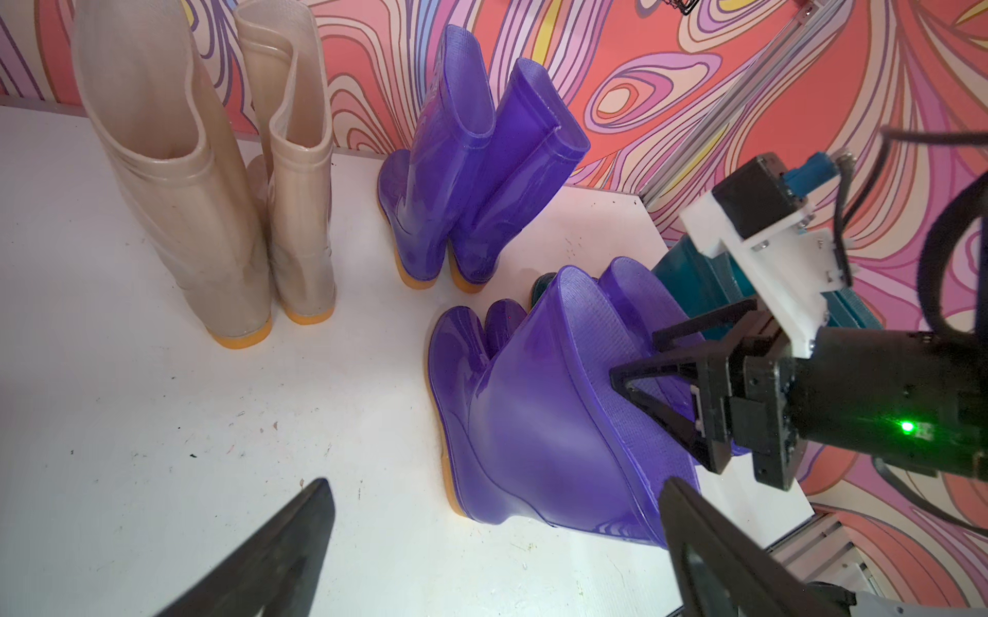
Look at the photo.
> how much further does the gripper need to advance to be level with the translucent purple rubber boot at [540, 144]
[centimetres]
32.4 centimetres
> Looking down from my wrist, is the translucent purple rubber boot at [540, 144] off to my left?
no
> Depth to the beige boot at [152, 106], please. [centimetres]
19.9 centimetres
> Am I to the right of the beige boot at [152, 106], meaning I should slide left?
yes
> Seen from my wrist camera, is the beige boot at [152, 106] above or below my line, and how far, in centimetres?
9.4 centimetres up
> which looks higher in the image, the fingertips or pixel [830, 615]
the fingertips
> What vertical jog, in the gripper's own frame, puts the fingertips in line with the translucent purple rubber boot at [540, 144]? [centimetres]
6.4 centimetres up
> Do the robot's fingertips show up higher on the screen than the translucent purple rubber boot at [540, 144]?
no
